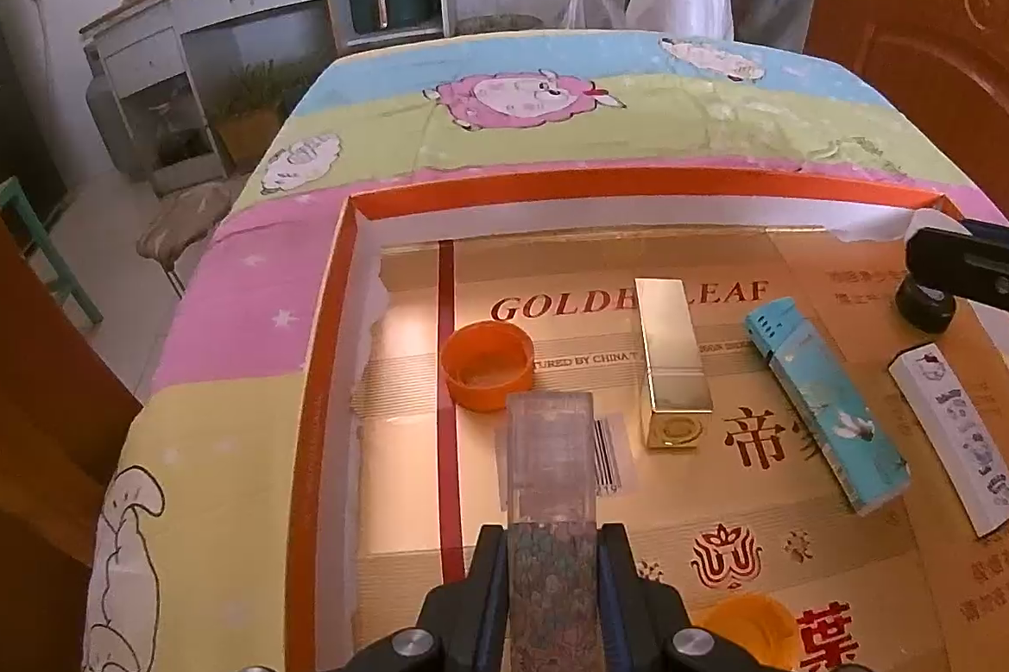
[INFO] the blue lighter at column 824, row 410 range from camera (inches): 6.2
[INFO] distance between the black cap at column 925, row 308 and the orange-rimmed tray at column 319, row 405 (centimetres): 24.1
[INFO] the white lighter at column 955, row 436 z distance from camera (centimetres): 15.2
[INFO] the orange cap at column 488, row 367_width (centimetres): 3.1
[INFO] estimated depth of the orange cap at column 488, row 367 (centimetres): 17.7
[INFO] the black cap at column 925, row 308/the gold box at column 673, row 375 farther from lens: black cap
